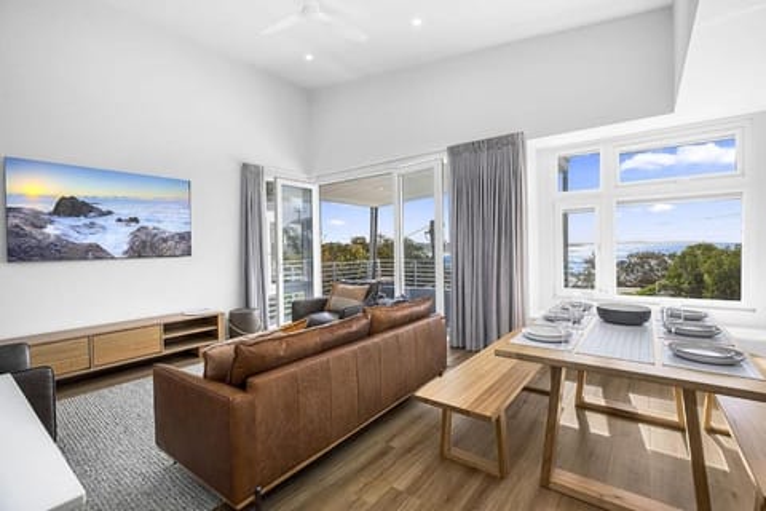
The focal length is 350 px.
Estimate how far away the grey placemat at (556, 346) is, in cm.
186.3
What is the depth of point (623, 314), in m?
2.20
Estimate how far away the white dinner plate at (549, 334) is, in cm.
195.2
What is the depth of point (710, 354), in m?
1.55
